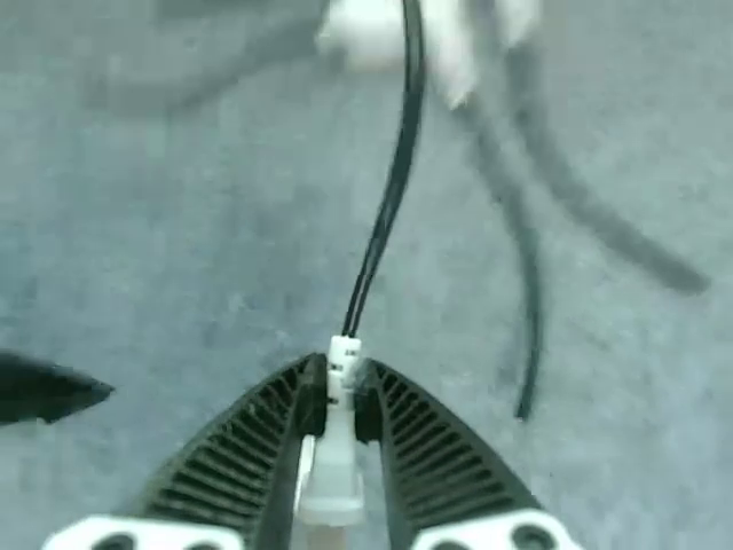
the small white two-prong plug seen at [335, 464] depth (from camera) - 12.2 cm
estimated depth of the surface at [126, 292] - 21.7 cm
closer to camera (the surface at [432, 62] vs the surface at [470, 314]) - the surface at [470, 314]
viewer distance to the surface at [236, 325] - 20.4 cm
